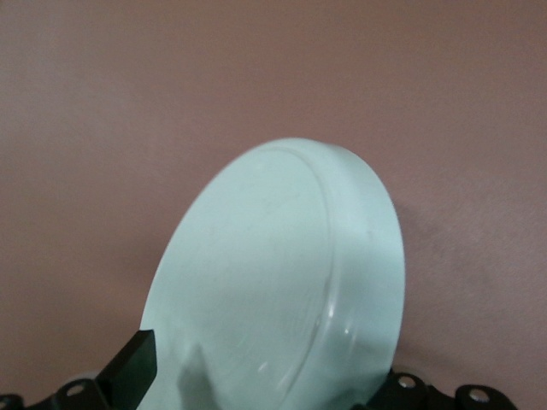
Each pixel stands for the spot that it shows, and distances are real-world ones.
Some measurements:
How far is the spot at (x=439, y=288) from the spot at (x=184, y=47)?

About 27.9 centimetres

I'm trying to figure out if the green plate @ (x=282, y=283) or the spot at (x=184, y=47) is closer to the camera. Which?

The green plate @ (x=282, y=283)

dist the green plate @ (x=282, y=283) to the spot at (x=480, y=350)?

About 14.9 centimetres

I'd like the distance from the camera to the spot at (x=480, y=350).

About 19.6 centimetres

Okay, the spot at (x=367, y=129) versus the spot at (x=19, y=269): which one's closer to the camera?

The spot at (x=367, y=129)

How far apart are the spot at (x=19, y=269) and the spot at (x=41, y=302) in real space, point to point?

About 4.1 centimetres

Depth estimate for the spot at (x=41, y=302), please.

About 28.5 centimetres

